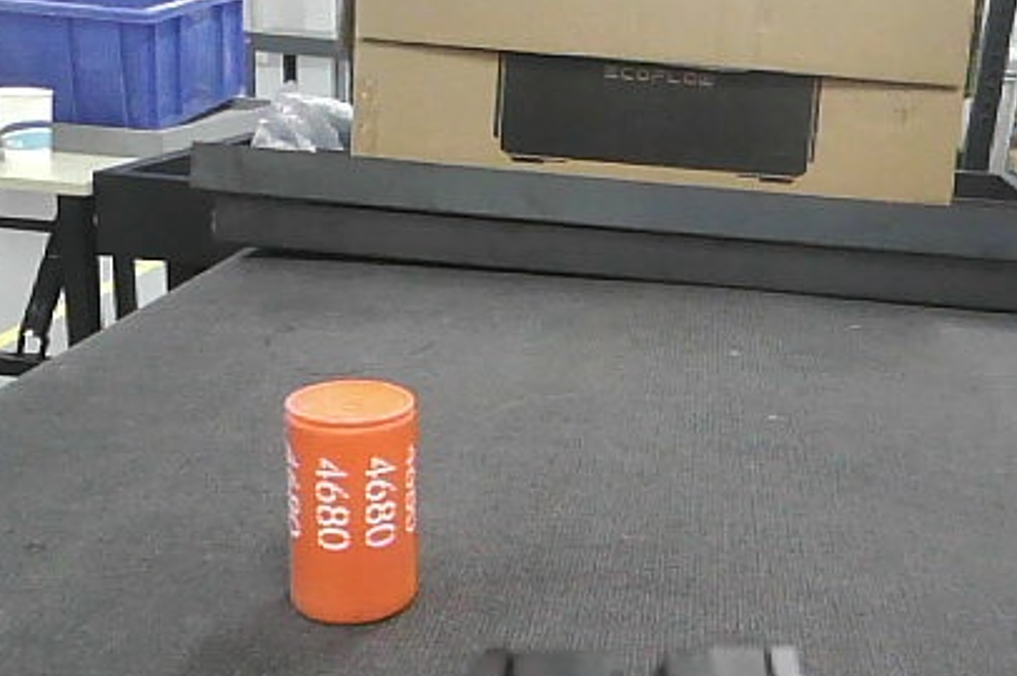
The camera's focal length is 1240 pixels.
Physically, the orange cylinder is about 0.085 metres in length.
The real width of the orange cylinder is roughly 0.043 metres.
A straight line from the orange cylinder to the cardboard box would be 0.576 metres long.
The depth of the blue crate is 1.422 metres.
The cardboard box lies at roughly 0.891 metres from the camera.
